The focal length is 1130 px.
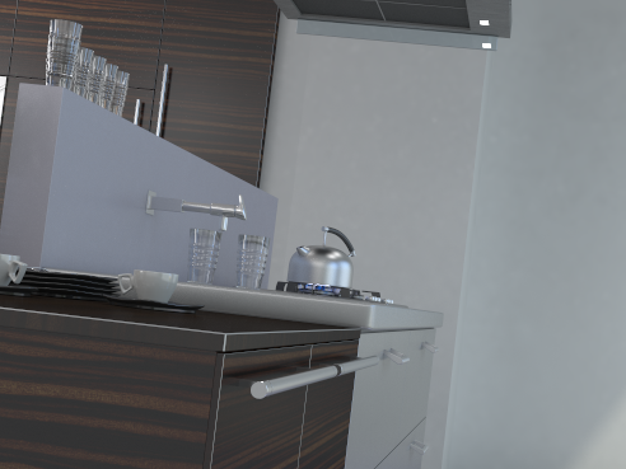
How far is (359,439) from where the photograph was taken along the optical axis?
2.51 metres

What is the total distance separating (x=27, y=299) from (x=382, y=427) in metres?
1.37

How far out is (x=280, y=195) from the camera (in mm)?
5892

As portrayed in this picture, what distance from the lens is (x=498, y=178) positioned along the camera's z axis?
21.5ft

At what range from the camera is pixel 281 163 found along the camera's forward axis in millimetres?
5904

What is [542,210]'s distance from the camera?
650cm

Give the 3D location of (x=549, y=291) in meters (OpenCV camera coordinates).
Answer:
(1.37, 0.33, 6.45)

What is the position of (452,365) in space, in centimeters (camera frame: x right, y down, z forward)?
(70, 66, 566)

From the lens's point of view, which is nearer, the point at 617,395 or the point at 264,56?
the point at 264,56

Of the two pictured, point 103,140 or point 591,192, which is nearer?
point 103,140

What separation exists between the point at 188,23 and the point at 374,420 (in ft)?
12.1

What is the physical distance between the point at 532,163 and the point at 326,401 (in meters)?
4.74

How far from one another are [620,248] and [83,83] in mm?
4408

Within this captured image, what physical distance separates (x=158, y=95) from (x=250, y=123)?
512 millimetres

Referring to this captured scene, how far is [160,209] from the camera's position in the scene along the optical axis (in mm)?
3105

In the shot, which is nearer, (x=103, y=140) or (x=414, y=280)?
(x=103, y=140)

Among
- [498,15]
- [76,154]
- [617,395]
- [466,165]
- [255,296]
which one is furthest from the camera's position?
[617,395]

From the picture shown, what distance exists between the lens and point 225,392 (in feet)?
4.28

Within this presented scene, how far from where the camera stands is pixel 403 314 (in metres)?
2.94

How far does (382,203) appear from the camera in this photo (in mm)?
5796

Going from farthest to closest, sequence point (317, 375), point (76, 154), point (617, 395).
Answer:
point (617, 395) → point (76, 154) → point (317, 375)

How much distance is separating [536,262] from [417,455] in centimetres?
249

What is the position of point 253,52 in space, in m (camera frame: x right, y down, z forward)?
(-0.30, -0.94, 5.91)
